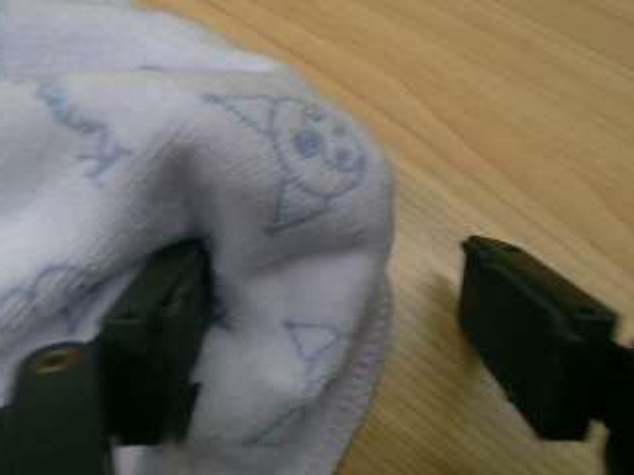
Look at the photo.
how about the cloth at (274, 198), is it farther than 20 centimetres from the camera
no
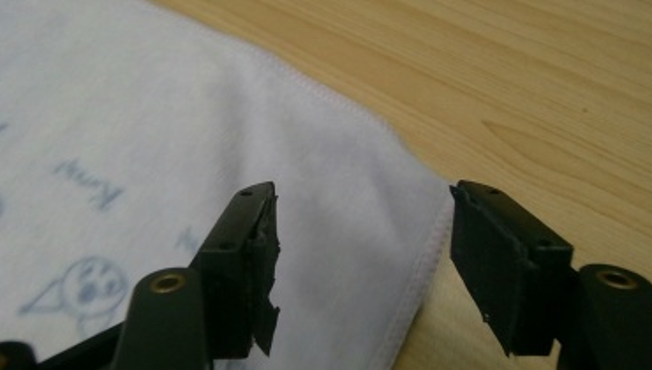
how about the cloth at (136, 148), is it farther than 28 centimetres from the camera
no
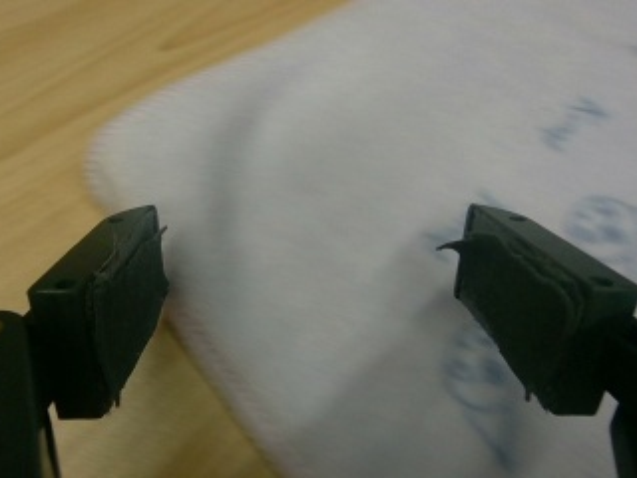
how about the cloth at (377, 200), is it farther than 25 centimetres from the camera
no
